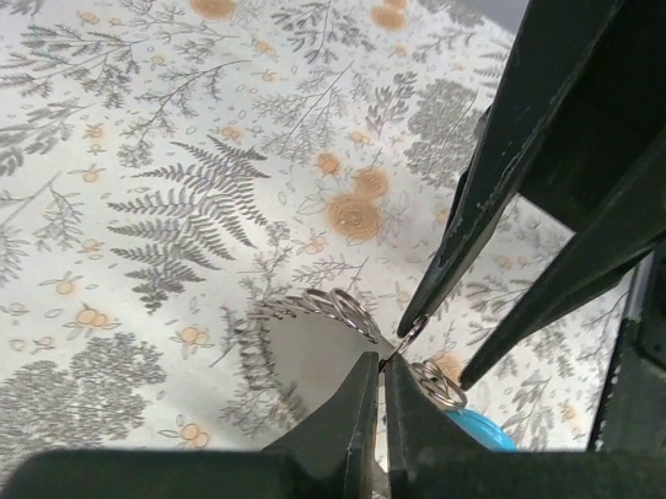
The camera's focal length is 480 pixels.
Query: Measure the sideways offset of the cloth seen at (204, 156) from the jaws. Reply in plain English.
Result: 0.138 meters left to line up with the cloth seen at (204, 156).
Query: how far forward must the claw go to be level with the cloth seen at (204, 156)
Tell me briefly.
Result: 0.237 meters from the fingertips.
